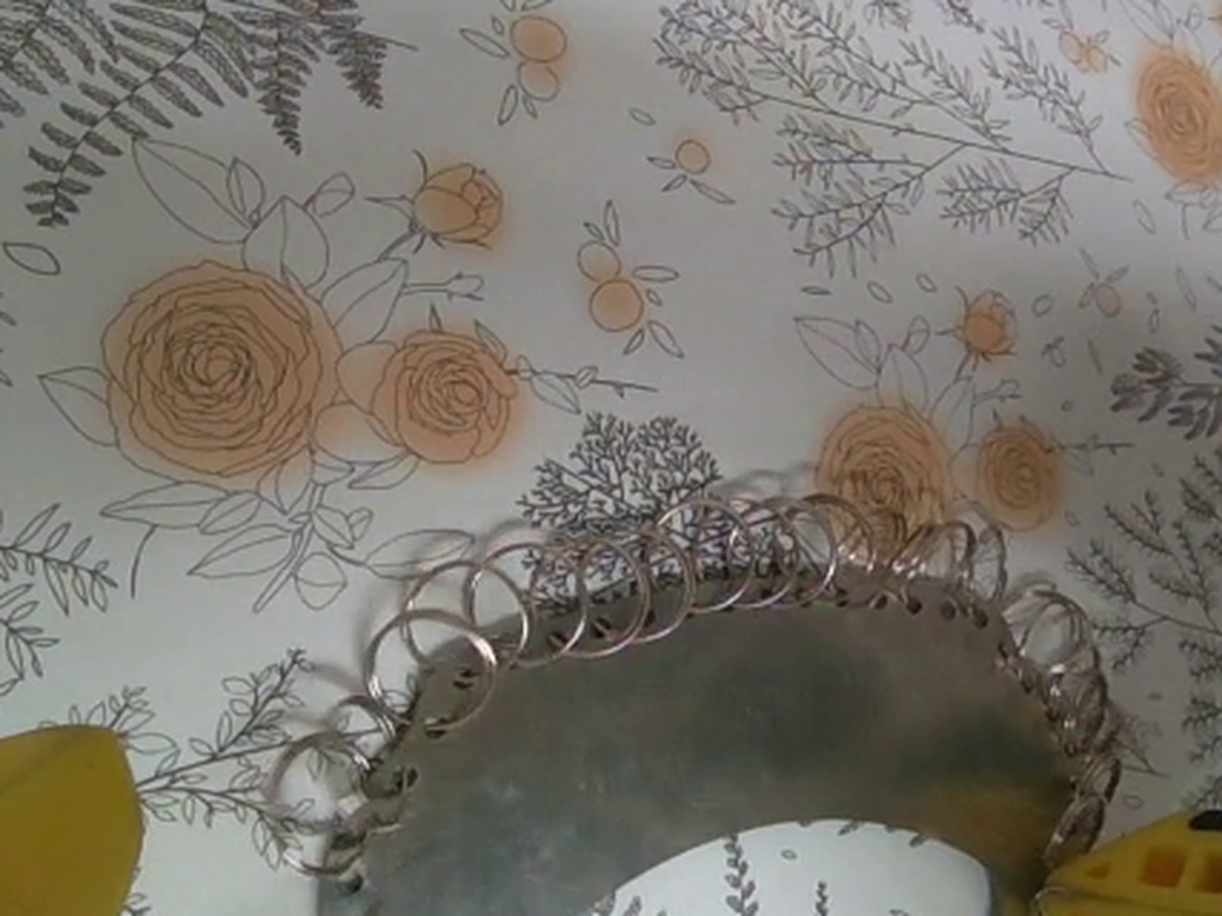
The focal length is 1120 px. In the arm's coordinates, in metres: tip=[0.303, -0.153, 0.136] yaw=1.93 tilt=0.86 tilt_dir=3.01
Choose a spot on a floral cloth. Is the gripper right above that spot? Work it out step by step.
Floral cloth: pixel (344, 121)
Spot straight below the gripper: (358, 731)
Error right in the image ≈ -0.011 m
Error up in the image ≈ 0.115 m
Image right, in the arm's axes = (cos(yaw), sin(yaw)) = (cos(1.93), sin(1.93)) = (-0.352, 0.936)
Image up, in the arm's axes = (-sin(yaw), cos(yaw)) = (-0.936, -0.352)
Move = error right * image right + error up * image up = -0.011 * (-0.352, 0.936) + 0.115 * (-0.936, -0.352) = (-0.104, -0.051) m
Target = tip + move = (0.303, -0.153) + (-0.104, -0.051) = (0.199, -0.204) m
Length of the move = sqrt((-0.104)^2 + (-0.051)^2) = 0.116 m
Lined up (within 0.02 m)? 0.116 >= 0.02, so no
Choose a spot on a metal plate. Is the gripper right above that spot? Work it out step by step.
Metal plate: pixel (788, 714)
Spot straight below the gripper: (358, 731)
Error right in the image ≈ 0.090 m
Error up in the image ≈ 0.001 m
Image right, in the arm's axes = (cos(yaw), sin(yaw)) = (cos(1.93), sin(1.93)) = (-0.352, 0.936)
Image up, in the arm's axes = (-sin(yaw), cos(yaw)) = (-0.936, -0.352)
Move = error right * image right + error up * image up = 0.090 * (-0.352, 0.936) + 0.001 * (-0.936, -0.352) = (-0.033, 0.084) m
Target = tip + move = (0.303, -0.153) + (-0.033, 0.084) = (0.270, -0.069) m
Length of the move = sqrt((-0.033)^2 + 0.084^2) = 0.090 m
Lined up (within 0.02 m)? 0.090 >= 0.02, so no
